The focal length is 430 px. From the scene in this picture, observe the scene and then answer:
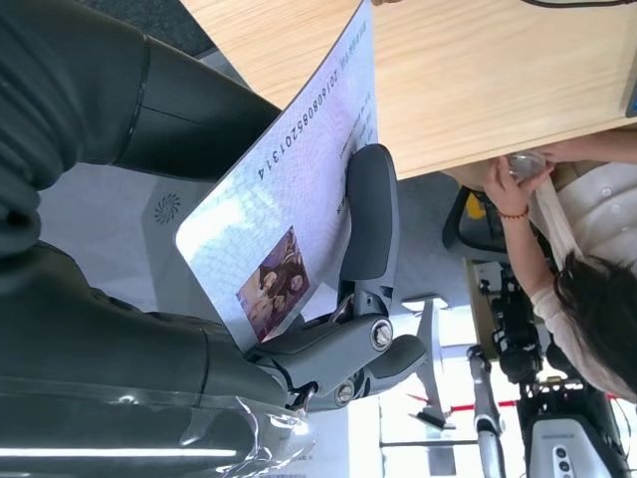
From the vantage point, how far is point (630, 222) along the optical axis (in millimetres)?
731

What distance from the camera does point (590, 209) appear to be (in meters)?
0.79

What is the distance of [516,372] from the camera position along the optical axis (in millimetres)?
1628

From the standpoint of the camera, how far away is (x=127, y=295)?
3.35 meters

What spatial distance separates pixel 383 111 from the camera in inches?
19.68
